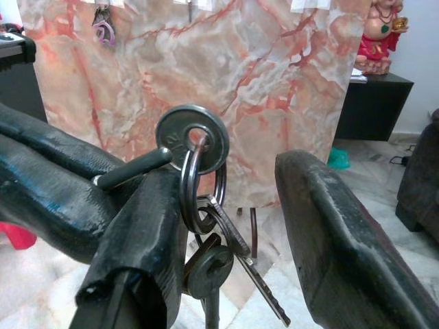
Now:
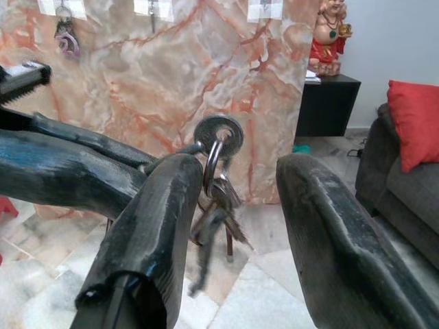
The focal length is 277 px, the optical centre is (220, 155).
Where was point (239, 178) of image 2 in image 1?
[270, 179]
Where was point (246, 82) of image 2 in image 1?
[284, 78]
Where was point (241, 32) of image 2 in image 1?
[282, 23]
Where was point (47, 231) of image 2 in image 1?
hidden
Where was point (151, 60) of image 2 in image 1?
[186, 51]
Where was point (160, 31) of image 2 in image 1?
[197, 21]
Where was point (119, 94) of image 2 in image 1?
[152, 85]
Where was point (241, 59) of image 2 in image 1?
[281, 53]
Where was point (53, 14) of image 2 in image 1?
[92, 1]
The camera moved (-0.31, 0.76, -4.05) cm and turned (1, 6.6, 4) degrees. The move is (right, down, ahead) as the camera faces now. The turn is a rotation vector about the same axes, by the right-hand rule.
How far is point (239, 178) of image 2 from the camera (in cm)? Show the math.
Same point in image 1: (270, 179)
Lens distortion: small
Without the rotation = (270, 179) rotated by (-1, -6.6, -4) degrees = (239, 181)
Parallax in y = 181 - 178 = 3 px, too small to triangulate
Depth by eye ≈ 101.7 cm
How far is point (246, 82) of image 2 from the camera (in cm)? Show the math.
Same point in image 1: (284, 78)
Lens distortion: small
Without the rotation = (284, 78) rotated by (-1, -6.6, -4) degrees = (246, 81)
Parallax in y = 81 - 82 = -1 px, too small to triangulate
Depth by eye ≈ 87.7 cm
